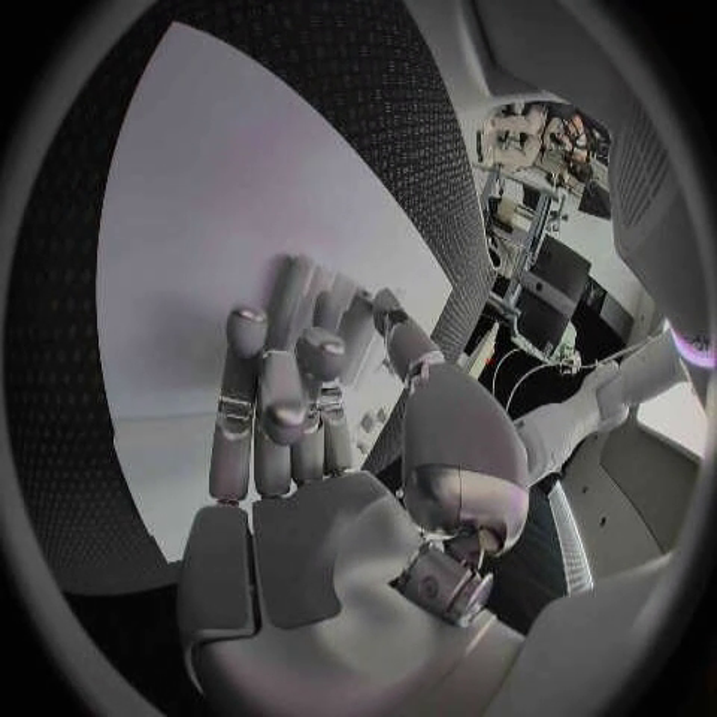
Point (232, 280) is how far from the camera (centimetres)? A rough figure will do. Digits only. 10
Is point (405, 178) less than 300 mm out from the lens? Yep
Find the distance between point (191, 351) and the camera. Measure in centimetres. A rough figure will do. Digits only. 10
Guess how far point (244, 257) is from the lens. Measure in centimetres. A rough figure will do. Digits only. 10
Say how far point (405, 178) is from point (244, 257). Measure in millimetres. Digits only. 140
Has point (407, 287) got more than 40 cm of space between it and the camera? Nope
